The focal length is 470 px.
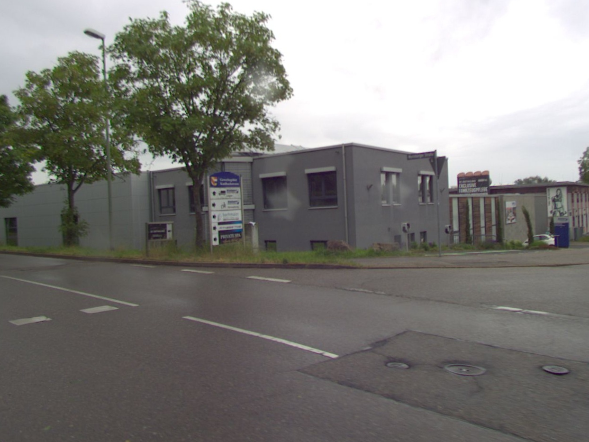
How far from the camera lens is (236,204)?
53.0ft

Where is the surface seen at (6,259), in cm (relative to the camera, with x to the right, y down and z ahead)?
(-1221, 159, 2104)

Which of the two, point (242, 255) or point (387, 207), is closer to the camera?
point (242, 255)

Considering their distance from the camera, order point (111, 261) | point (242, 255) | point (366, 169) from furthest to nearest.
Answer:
point (366, 169) → point (111, 261) → point (242, 255)

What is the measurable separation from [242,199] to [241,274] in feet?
15.0

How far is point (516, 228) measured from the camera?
45.8m

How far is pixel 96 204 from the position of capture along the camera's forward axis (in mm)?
37805

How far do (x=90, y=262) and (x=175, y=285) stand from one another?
29.7ft

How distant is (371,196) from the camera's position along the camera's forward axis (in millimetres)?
25338

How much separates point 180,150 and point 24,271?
597 cm

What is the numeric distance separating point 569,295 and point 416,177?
22.6 metres

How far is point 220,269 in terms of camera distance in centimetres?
1359

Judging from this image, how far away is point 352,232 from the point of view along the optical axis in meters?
24.3

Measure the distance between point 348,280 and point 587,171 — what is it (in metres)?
24.1

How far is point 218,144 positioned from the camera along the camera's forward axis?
17.9 meters

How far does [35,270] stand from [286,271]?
8.27m

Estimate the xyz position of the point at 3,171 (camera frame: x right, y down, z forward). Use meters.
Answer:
(-16.92, -2.80, 28.77)

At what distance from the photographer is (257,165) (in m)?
28.5

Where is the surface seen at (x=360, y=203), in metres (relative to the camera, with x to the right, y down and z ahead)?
(3.50, -0.89, 24.58)

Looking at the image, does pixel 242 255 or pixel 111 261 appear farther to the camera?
pixel 111 261

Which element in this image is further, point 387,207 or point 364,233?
point 387,207

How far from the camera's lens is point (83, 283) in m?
11.6

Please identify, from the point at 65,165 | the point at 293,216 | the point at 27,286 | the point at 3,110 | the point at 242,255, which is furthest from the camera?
the point at 3,110
